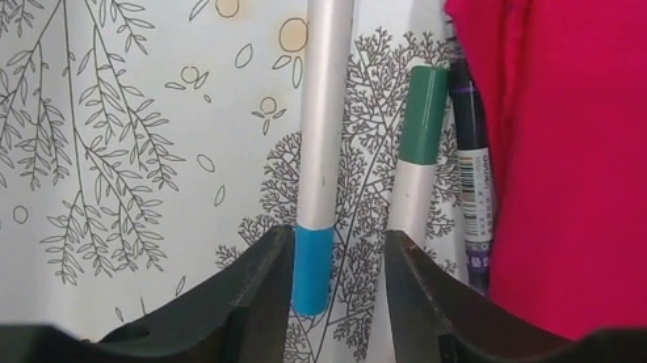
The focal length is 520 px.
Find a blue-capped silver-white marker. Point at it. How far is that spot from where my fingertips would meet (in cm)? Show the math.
Where the fingertips would meet: pixel (337, 238), depth ≈ 14.9 cm
Blue-capped silver-white marker: pixel (331, 1), depth ≈ 16.1 cm
Forward = object depth − fingertip depth = 16.1 − 14.9 = 1.2 cm
Right of the fingertips ≈ -0.2 cm
Down from the fingertips ≈ -7.3 cm
Straight-line distance = √(forward² + right² + down²) = √(1.2² + (-0.2)² + (-7.3)²) = 7.4 cm
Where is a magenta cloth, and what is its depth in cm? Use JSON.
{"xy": [620, 39], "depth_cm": 14.4}
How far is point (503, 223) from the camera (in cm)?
15.8
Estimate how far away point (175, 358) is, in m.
0.043
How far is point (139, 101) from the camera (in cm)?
17.6
